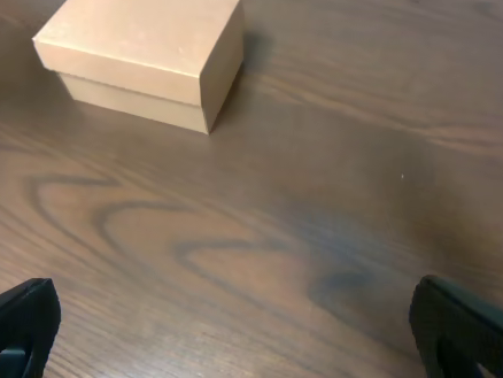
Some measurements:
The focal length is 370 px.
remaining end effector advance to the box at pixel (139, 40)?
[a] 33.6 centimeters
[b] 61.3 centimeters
a
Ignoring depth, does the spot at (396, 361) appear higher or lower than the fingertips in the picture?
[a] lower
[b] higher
a
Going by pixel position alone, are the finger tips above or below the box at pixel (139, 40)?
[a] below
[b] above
a
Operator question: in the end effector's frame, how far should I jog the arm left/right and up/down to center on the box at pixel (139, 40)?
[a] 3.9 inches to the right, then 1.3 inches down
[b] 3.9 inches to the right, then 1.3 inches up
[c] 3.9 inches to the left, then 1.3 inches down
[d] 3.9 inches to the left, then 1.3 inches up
d
